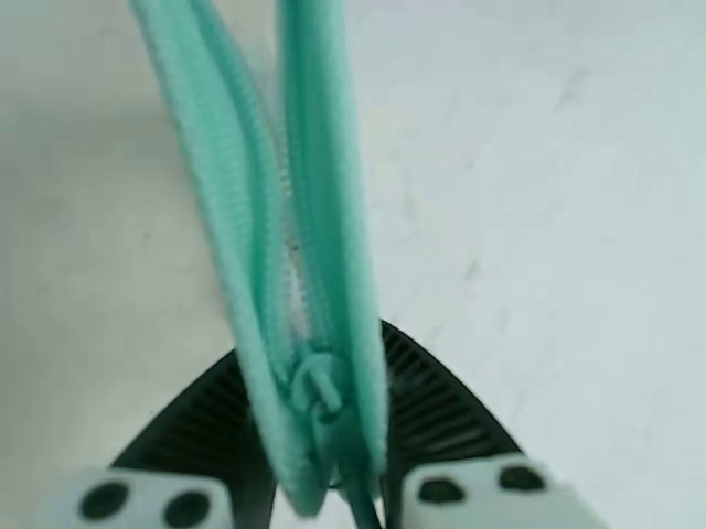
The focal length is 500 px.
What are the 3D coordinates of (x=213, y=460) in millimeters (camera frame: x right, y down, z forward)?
(-26, 34, 87)

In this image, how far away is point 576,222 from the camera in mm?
267

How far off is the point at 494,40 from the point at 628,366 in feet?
0.63

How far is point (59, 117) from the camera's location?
0.761 ft

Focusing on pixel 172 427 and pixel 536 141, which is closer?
pixel 172 427

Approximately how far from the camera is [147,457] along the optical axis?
0.279ft

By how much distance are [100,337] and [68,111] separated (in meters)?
0.11

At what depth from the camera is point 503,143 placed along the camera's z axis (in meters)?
0.26

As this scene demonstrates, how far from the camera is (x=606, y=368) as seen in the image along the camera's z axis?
278 mm

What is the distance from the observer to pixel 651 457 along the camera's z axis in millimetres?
287

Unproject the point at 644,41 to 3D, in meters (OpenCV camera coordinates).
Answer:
(0.148, -0.118, 0.263)

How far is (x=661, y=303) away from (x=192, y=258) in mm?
253

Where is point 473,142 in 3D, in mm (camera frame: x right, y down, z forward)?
(57, -63, 256)

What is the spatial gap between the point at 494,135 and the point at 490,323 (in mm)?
99

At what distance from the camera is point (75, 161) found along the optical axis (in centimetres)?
23.4

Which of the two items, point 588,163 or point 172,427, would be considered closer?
point 172,427

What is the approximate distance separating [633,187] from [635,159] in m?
0.01

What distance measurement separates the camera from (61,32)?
9.00 inches

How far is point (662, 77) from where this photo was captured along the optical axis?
0.27 metres

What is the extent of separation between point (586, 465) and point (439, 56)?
0.776 ft
